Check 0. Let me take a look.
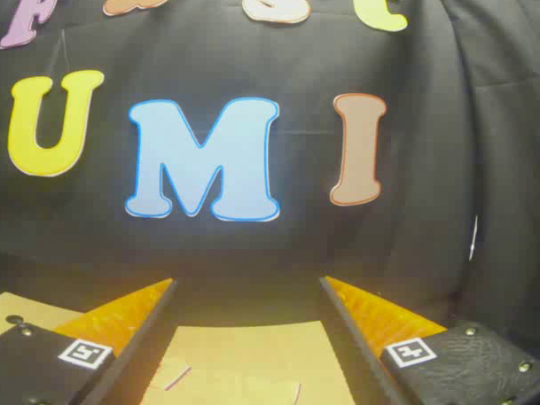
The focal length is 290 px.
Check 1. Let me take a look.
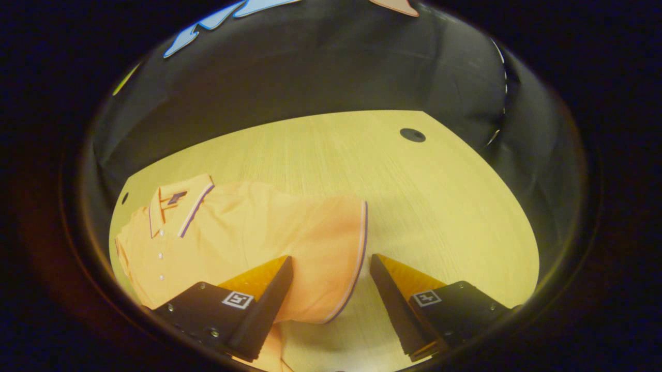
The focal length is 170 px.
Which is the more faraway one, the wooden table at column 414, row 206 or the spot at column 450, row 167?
The spot at column 450, row 167
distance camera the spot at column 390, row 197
7.3 inches
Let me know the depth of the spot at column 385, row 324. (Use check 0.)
4.0 inches
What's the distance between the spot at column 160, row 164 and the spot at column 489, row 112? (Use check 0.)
38.4 inches
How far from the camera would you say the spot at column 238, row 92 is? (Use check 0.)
30.1 inches
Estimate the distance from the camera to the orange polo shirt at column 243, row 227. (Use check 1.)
6.7 inches
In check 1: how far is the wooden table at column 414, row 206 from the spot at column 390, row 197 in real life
1.2 inches
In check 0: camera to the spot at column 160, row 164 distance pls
25.0 inches
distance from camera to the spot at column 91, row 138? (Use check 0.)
25.6 inches
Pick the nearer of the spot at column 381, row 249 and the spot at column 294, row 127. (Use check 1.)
The spot at column 381, row 249
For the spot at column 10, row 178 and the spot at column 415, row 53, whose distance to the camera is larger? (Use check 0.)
The spot at column 415, row 53
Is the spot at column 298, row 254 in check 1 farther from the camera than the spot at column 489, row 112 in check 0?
No
